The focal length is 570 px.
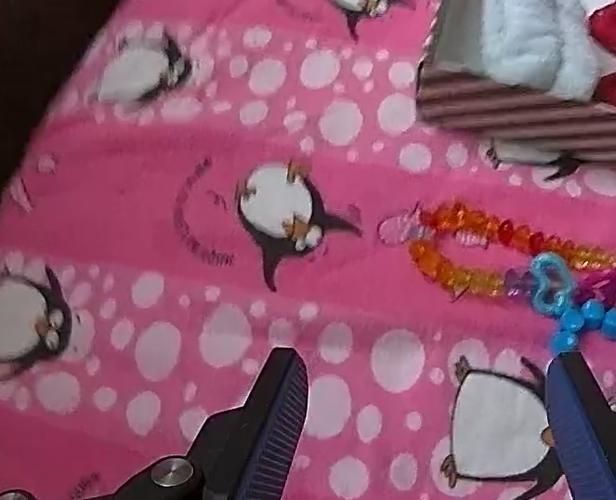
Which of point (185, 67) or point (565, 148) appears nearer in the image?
point (565, 148)

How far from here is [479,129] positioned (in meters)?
0.23

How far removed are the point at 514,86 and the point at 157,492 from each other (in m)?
0.19

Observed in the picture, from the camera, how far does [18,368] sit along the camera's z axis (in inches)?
7.98

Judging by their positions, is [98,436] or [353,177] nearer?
[98,436]

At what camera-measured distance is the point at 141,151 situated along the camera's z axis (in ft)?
0.81

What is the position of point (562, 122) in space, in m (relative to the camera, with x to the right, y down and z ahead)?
(0.102, -0.052, 0.211)

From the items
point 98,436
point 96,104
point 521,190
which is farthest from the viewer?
point 96,104

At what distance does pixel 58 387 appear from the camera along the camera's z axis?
0.20 meters

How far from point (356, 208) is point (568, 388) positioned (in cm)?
13.9

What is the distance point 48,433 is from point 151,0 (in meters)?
0.23

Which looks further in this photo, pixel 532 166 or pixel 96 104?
pixel 96 104

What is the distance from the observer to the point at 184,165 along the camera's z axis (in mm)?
242

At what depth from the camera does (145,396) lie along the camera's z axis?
19.5cm

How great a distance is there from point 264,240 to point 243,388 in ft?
0.19

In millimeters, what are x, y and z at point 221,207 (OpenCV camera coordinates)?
(-35, -17, 230)

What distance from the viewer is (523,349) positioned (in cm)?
19.4

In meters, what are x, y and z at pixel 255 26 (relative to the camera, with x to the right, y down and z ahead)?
(-0.030, -0.112, 0.276)

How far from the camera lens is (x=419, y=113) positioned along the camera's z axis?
246 millimetres

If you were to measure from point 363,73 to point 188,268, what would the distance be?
0.399 feet

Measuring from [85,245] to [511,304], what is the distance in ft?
0.56

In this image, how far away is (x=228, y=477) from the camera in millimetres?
82

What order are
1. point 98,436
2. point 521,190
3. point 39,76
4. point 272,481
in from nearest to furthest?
1. point 272,481
2. point 98,436
3. point 521,190
4. point 39,76
